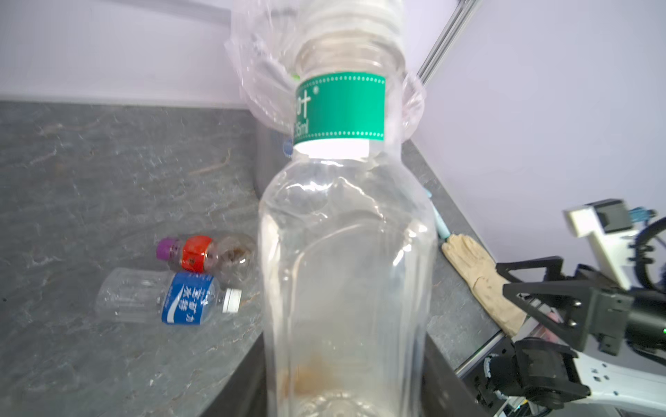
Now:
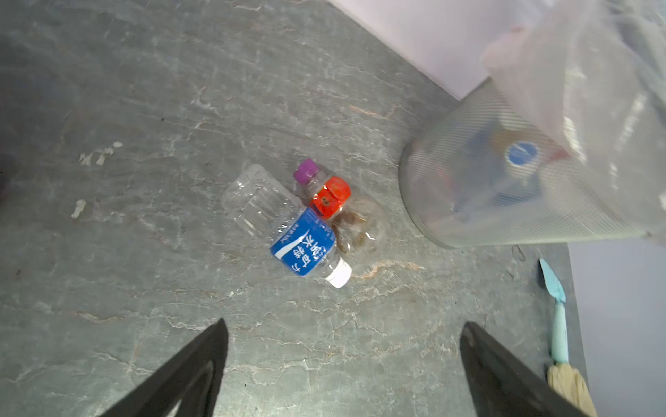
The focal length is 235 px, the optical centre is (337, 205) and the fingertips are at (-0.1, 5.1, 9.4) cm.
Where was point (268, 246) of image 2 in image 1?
[159, 320]
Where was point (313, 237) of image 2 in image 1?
[189, 286]
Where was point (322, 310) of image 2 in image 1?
[240, 336]
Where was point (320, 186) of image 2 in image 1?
[181, 252]
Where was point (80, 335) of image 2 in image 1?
out of view
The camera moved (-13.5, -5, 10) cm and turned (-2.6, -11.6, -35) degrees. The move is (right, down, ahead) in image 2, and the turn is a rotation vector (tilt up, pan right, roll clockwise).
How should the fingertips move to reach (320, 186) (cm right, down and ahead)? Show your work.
In image 1: (181, 252)
Lens distortion: small
Without the rotation = (181, 252) rotated by (2.6, 11.6, 35) degrees = (244, 163)
Parallax in x = 244 − 320 = -76 px
Pixels from centre = 244 − 337 = -93 px
Depth = (focal length × move right − pixels from centre × move ahead) / parallax = (235 × (-13.5) − (-93) × 10) / (-76) = (-3172.5 − (-930)) / (-76) = -2242.5 / (-76) = 29.5 cm
Right of the camera = (x − centre x) × depth / focal length = (320 − 337) × 29.5 / 235 = -2.1 cm
Down from the camera = (y − centre y) × depth / focal length = (186 − 205) × 29.5 / 235 = -2.4 cm
From the fingertips = (right, down, depth) − fingertips = (-2.1, -2.4, 29.5) − (-0.1, 5.1, 9.4) = (-2.0, -7.5, 20.1) cm
Between the fingers? no
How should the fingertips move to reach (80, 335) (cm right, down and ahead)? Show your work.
In image 1: out of view, so can't triangulate
Depth by eye ≈ 20.5 cm
Right of the camera ≈ -22.5 cm
Down from the camera ≈ 10.6 cm
From the fingertips = (right, down, depth) − fingertips = (-22.5, 10.6, 20.5) − (-0.1, 5.1, 9.4) = (-22.4, 5.5, 11.1) cm
Between the fingers? no
